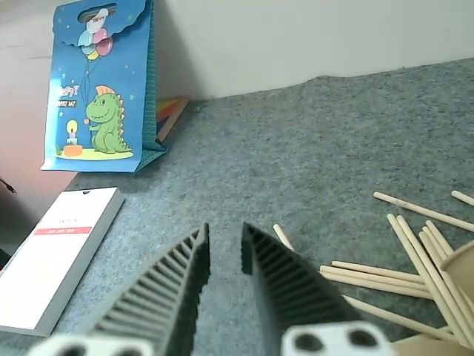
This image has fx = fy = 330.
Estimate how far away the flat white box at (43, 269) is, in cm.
37.9
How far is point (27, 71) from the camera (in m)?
0.610
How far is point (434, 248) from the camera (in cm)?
25.6
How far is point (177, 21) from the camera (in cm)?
48.8
